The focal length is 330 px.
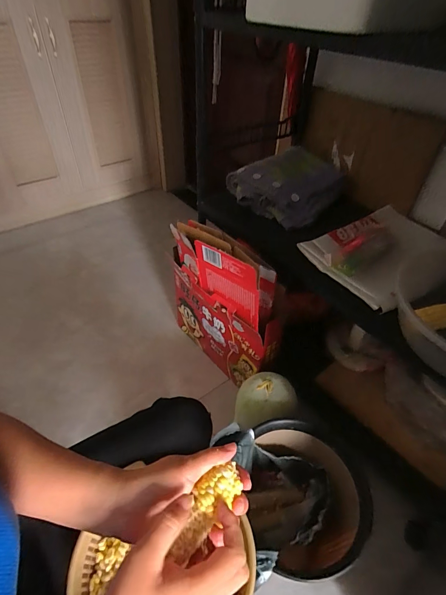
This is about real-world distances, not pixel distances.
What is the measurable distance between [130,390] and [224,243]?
569 millimetres

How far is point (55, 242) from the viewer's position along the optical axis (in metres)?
1.616

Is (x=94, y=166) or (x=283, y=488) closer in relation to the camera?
(x=283, y=488)

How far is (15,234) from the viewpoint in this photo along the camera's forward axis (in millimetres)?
1638

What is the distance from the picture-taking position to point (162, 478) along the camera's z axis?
0.287 m

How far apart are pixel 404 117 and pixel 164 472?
96.9cm

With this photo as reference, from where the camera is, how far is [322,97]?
3.314ft

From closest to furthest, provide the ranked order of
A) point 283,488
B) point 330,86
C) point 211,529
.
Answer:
point 211,529
point 283,488
point 330,86

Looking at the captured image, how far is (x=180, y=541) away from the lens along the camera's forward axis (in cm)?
27.2

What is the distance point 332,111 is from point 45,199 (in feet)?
4.538

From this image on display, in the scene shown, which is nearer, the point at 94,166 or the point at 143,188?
the point at 94,166

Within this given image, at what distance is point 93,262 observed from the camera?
1497mm

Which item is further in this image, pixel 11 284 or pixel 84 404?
pixel 11 284

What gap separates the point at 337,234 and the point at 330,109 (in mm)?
494

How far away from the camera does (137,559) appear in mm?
237

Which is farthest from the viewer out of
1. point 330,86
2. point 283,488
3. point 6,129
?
point 6,129

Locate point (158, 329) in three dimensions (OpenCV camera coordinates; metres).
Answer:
(-0.241, 0.118, 1.221)

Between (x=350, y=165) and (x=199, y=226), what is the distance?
49.2 centimetres

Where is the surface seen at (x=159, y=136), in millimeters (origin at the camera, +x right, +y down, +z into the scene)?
(-336, -856, 1745)

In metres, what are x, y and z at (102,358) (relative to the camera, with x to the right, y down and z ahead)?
(-0.412, 0.210, 1.120)

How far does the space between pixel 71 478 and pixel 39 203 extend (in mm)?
1674

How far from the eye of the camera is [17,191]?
60.65 inches

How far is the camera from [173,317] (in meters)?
1.253
